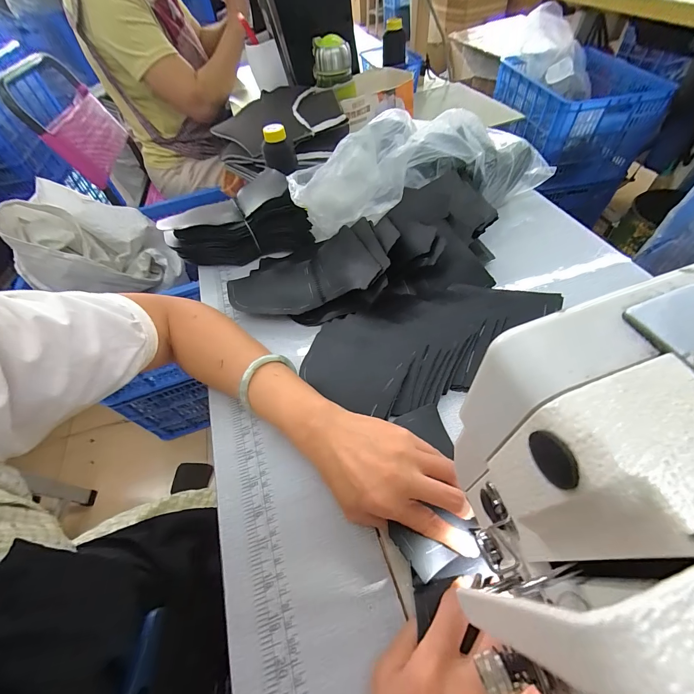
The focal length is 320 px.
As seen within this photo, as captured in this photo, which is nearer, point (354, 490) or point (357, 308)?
point (354, 490)

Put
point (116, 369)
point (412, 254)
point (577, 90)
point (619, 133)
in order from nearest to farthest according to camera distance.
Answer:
point (116, 369)
point (412, 254)
point (619, 133)
point (577, 90)

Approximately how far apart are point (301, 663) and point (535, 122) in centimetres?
166.6

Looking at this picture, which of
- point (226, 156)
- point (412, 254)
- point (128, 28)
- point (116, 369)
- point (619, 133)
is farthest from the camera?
point (619, 133)

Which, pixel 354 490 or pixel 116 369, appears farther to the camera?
pixel 116 369

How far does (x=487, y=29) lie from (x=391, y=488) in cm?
231.6

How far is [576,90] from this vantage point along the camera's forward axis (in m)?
1.256

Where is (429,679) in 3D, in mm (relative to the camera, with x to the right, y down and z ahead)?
(44, 177, 168)

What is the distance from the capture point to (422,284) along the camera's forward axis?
1.287 feet

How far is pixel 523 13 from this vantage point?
4.654 feet

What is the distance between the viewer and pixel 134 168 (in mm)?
1296

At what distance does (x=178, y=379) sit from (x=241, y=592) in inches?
29.29

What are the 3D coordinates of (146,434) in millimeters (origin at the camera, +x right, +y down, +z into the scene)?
(-729, 318, 1146)

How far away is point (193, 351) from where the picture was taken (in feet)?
1.023

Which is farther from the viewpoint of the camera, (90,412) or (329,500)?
(90,412)

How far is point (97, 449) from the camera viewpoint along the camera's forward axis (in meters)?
1.071

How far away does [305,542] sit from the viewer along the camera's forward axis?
0.259m

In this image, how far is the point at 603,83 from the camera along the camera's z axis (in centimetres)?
131.0

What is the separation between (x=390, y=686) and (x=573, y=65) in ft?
6.339

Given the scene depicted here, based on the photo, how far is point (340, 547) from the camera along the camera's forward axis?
0.835ft

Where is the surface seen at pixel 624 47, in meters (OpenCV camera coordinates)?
(1.213, -1.308, 1.377)

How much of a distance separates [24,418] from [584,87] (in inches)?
74.23

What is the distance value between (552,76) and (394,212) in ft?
4.878
